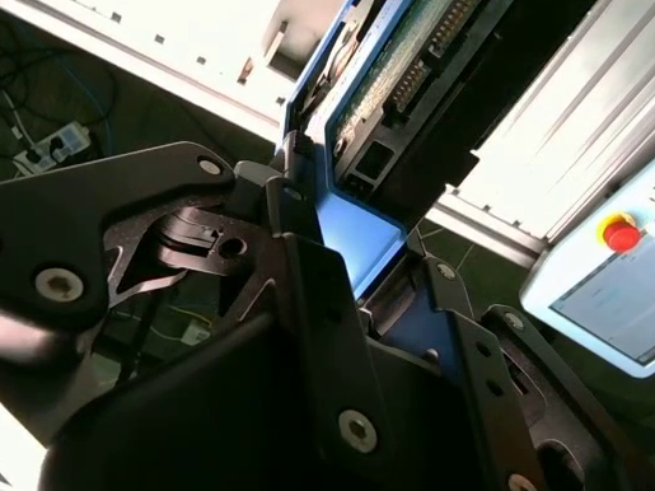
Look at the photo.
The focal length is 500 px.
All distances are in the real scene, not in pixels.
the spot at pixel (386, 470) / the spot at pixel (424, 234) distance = 153 centimetres
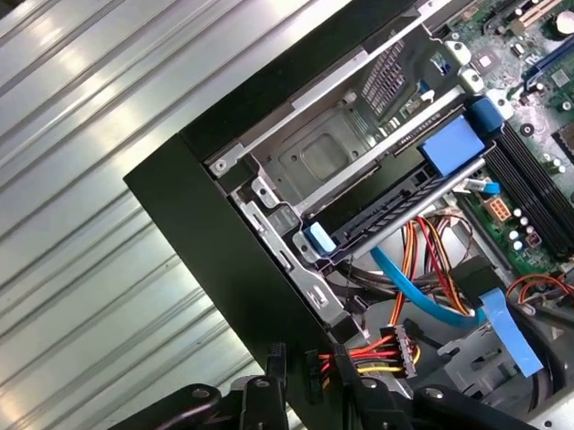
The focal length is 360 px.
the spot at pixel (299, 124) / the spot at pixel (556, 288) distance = 26 centimetres
